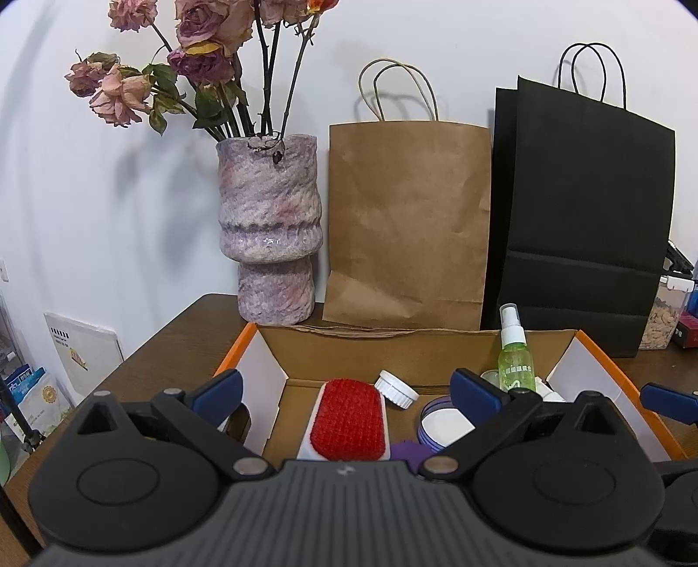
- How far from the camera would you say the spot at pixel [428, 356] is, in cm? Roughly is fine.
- about 29 centimetres
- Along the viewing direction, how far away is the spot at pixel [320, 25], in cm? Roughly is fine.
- about 35 centimetres
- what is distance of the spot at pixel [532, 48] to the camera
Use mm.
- about 307 millimetres
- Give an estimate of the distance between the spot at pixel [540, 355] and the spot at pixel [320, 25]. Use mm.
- about 508 millimetres
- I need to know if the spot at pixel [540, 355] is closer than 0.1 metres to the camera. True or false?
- false
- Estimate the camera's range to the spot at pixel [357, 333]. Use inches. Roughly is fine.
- about 11 inches
